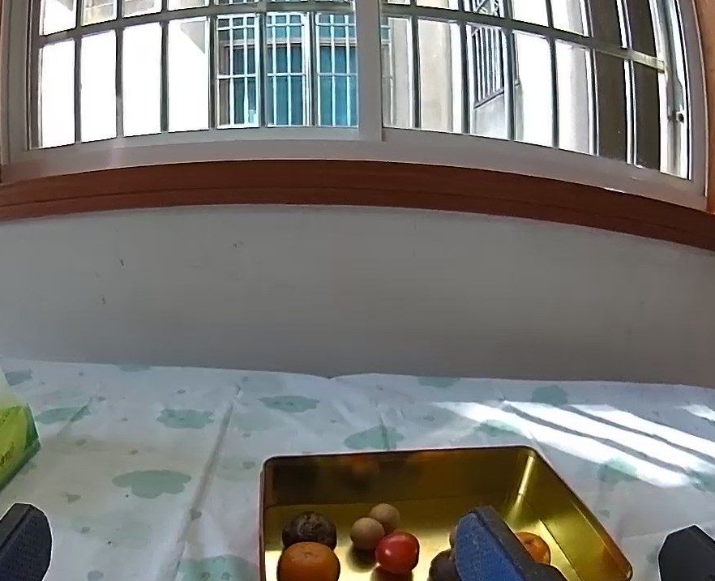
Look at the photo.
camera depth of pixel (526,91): 93.2 cm
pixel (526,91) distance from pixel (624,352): 53.5 cm
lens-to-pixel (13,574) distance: 6.8 cm
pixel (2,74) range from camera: 74.1 cm
